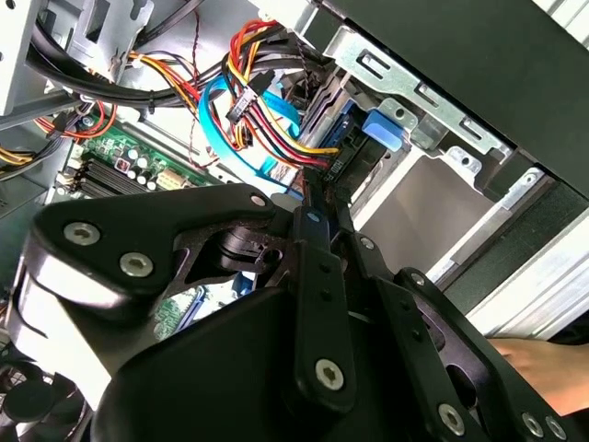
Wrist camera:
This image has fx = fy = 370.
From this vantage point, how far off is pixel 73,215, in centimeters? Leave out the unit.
7.3
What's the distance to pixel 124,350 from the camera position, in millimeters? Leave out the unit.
66
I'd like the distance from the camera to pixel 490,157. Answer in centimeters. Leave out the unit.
15.0
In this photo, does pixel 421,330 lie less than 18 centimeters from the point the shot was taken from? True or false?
true
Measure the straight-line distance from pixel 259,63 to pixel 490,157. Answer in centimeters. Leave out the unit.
14.0
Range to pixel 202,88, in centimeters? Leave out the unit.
24.0
